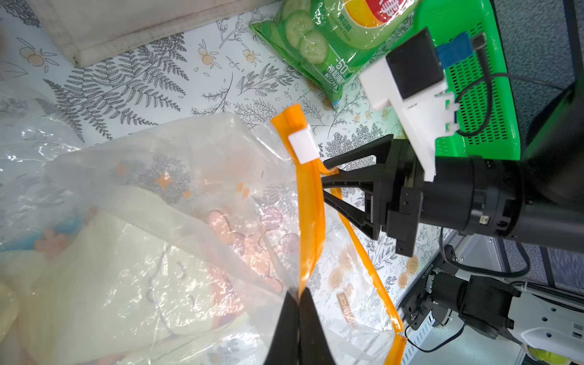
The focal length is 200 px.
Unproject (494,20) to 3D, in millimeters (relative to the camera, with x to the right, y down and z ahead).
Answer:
(395, -299, 407)

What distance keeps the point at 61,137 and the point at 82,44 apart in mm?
87

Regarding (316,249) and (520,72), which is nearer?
(316,249)

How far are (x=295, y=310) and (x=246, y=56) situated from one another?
0.989 feet

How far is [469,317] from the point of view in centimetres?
37.1

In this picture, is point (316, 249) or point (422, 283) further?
point (422, 283)

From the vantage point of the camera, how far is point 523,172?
14.1 centimetres

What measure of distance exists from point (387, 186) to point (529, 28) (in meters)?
0.52

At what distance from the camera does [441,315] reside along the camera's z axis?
0.44m

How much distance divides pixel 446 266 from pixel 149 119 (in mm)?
622

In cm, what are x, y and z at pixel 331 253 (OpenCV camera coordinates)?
(6.0, 11.4, 34.6)

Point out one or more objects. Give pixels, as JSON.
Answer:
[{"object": "small white slider", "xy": [303, 147]}, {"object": "orange zip strip", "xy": [311, 202]}]

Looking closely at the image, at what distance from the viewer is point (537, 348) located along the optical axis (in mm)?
302

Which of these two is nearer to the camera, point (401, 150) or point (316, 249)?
point (316, 249)

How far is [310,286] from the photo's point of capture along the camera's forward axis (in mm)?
327

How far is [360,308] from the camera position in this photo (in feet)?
1.23

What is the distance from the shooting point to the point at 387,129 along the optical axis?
0.41 meters

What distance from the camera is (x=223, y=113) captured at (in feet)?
0.89
